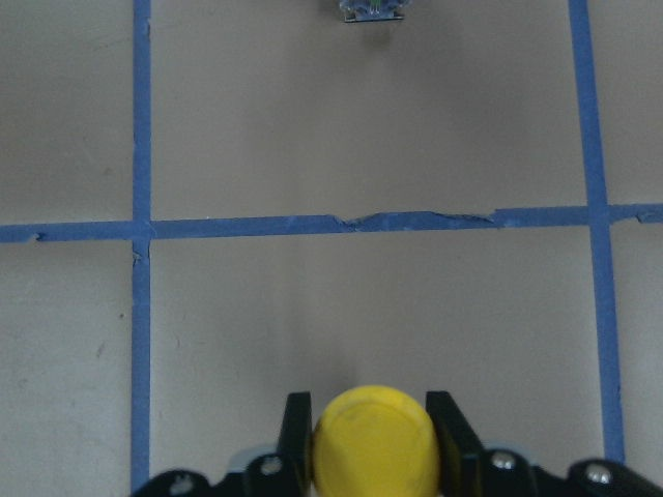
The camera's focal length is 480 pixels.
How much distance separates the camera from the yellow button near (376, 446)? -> about 13.8 cm
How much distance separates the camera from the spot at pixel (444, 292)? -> about 24.5 cm
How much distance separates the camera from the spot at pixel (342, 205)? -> about 25.2 cm
